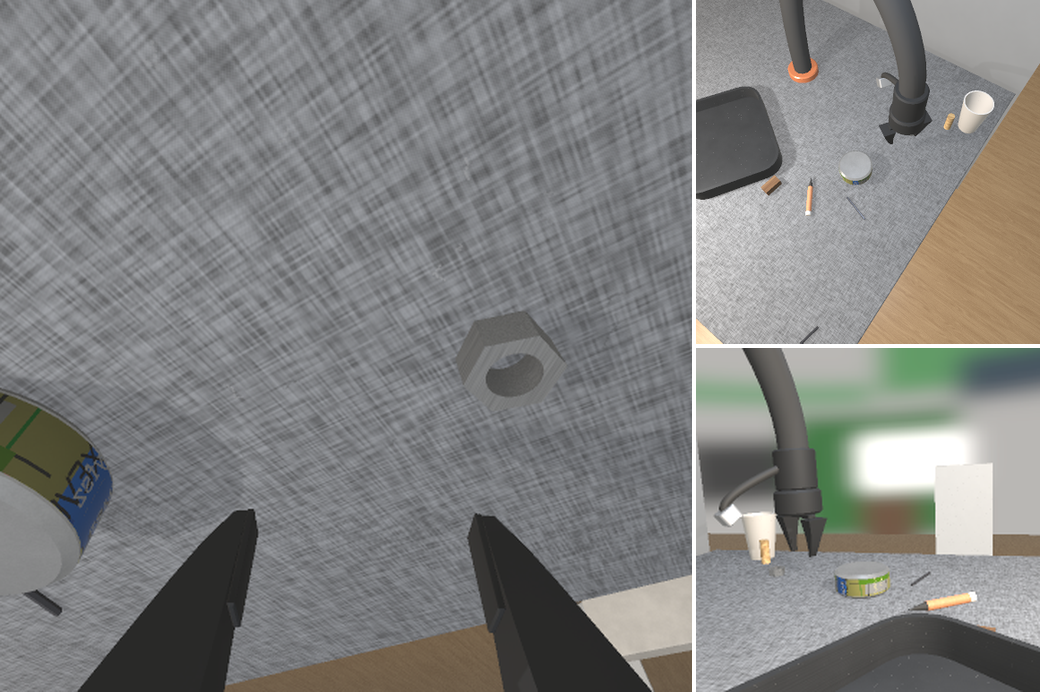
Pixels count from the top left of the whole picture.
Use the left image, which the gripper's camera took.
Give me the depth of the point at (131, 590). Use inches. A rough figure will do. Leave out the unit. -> 9
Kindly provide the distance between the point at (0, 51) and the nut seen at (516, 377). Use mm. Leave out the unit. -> 154
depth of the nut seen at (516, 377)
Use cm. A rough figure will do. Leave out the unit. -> 14
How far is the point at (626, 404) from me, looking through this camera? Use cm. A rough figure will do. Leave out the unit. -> 15
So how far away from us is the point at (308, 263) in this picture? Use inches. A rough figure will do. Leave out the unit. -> 5
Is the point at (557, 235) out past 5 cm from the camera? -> Yes
